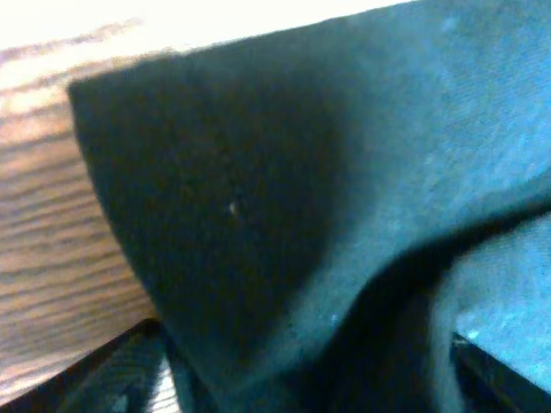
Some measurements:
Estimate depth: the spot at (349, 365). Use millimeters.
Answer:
97 mm
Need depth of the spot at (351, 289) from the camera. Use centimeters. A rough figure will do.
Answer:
9 cm
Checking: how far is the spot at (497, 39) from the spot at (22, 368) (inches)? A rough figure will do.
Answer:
5 in
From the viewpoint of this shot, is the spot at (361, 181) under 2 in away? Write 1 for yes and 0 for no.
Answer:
0
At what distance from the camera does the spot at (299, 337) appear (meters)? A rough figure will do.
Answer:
0.09 m
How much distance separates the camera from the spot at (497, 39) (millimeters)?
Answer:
79 mm
